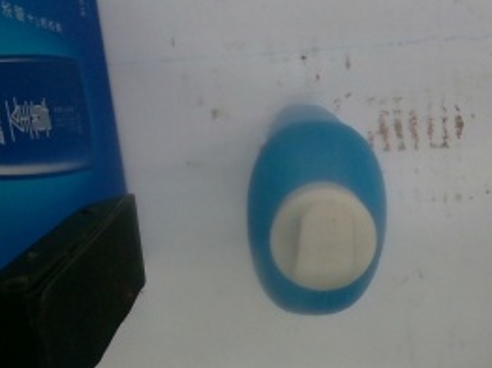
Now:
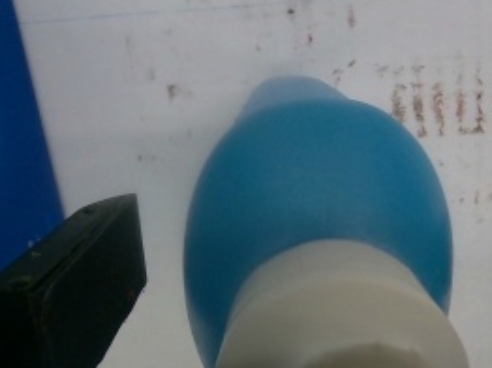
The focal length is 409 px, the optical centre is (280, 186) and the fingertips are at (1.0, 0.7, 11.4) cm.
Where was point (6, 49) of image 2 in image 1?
[101, 84]
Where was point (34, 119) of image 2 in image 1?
[114, 133]
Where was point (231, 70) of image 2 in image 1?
[259, 99]
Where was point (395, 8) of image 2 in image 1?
[380, 55]
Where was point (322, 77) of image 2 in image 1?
[325, 105]
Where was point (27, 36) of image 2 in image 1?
[112, 74]
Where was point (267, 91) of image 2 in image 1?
[286, 115]
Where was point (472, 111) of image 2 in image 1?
[439, 131]
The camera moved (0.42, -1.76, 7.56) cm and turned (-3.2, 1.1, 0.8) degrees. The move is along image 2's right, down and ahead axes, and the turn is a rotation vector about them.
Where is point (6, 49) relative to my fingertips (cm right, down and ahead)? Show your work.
Match in image 1: (101, 84)
Lens distortion: small
With the camera's turn undone = (101, 84) rotated by (3.2, -1.1, -0.8) degrees = (87, 61)
Disparity in x = 87 - 6 = 81 px
Pixels from centre = 87 - 280 = -193 px
Depth = (focal length * move right - pixels from centre * move ahead) / disparity = (409 * 0.42 - (-193) * 7.56) / 81 = (171.78 - (-1459.08)) / 81 = 1630.86 / 81 = 20.1 cm
Right of the camera ≈ -13.6 cm
Down from the camera ≈ -6.8 cm
From the fingertips = (right, down, depth) - fingertips = (-13.6, -6.8, 20.1) - (1.0, 0.7, 11.4) = (-14.6, -7.5, 8.7) cm
Between the fingers? no
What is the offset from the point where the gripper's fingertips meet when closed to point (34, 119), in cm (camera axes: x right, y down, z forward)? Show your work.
Match in image 1: (114, 133)
Lens distortion: small
With the camera's turn undone = (114, 133) rotated by (3.2, -1.1, -0.8) degrees = (102, 111)
Disparity in x = 102 - 34 = 68 px
Pixels from centre = 102 - 280 = -178 px
Depth = (focal length * move right - pixels from centre * move ahead) / disparity = (409 * 0.42 - (-178) * 7.56) / 68 = (171.78 - (-1345.68)) / 68 = 1517.46 / 68 = 22.3 cm
Right of the camera = (x - centre x) * depth / focal length = (34 - 280) * 22.3 / 409 = -13.4 cm
Down from the camera = (y - centre y) * depth / focal length = (119 - 186) * 22.3 / 409 = -3.7 cm
From the fingertips = (right, down, depth) - fingertips = (-13.4, -3.7, 22.3) - (1.0, 0.7, 11.4) = (-14.4, -4.4, 10.9) cm
Between the fingers? no
